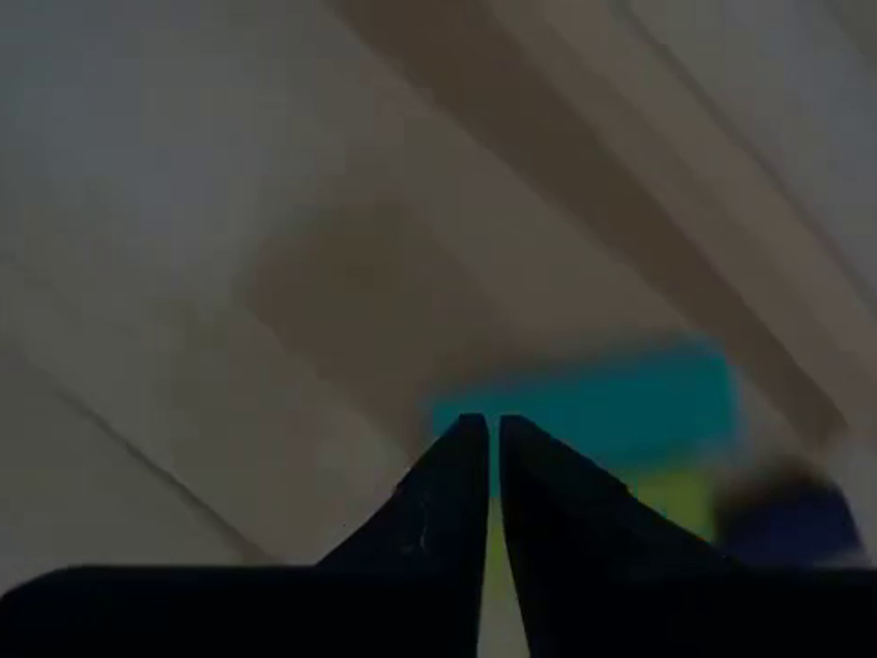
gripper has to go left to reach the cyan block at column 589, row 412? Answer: No.
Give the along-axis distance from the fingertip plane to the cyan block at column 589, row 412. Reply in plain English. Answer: That'd be 4.2cm.
